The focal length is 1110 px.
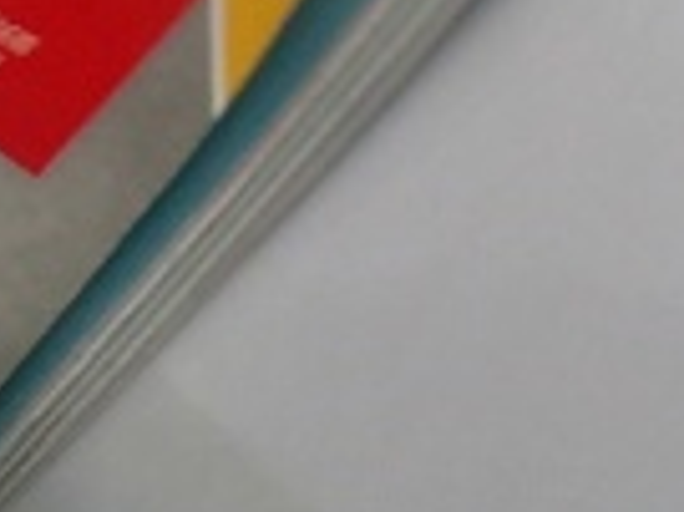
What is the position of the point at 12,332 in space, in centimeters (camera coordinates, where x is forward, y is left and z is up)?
(10.7, 3.1, -0.7)

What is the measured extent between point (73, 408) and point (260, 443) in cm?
1.8

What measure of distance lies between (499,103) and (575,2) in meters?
0.016

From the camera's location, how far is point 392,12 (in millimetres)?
120

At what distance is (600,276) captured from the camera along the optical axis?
10.6 centimetres

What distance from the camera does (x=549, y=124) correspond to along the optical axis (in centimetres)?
11.4

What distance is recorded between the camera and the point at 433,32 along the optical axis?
0.397 ft

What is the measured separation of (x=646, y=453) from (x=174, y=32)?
0.066 m

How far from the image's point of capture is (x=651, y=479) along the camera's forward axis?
0.097 metres

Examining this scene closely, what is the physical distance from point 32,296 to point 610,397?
0.184 feet

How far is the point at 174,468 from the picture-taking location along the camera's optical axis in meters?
0.100

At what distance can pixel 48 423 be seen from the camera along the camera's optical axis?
0.102 m

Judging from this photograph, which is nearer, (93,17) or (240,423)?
(240,423)

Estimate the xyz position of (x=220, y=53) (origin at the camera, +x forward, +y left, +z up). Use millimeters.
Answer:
(118, 12, 21)

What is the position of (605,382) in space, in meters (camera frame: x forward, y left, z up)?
(0.101, -0.025, -0.012)

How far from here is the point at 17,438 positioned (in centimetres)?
10.1

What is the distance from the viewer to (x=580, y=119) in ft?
0.374
